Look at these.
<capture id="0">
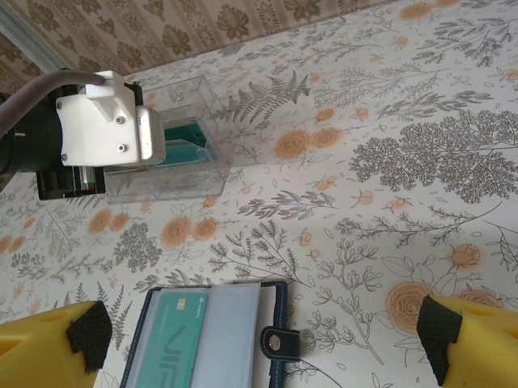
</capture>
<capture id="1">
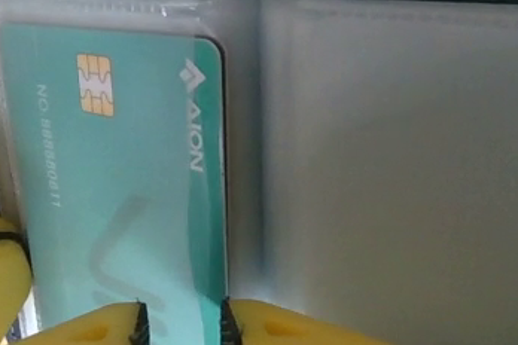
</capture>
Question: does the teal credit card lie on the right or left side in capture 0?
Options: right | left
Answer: left

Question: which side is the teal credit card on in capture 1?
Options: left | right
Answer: left

